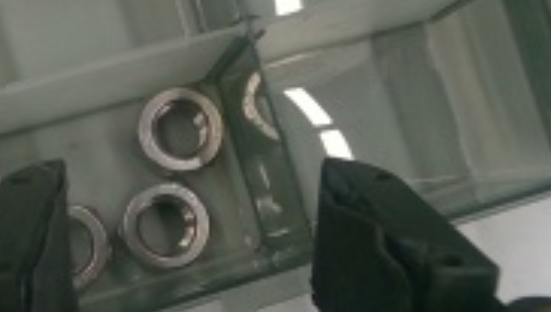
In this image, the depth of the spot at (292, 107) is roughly 18.1 cm.
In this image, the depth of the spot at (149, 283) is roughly 16.5 cm.
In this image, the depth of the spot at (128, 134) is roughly 16.7 cm.
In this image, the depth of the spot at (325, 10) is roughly 14.3 cm.
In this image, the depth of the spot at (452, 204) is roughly 18.6 cm.
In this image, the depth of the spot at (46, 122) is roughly 15.7 cm.
